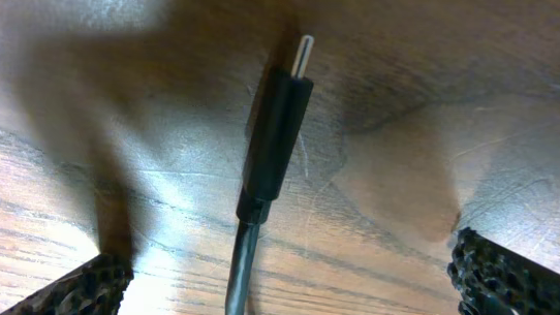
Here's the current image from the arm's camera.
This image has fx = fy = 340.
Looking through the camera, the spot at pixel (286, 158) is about 7 cm away.
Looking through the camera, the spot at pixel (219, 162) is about 8 cm away.
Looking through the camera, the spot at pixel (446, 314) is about 12 cm away.
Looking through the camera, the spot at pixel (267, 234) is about 9 cm away.
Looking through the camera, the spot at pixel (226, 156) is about 7 cm away.
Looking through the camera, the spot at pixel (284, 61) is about 6 cm away.
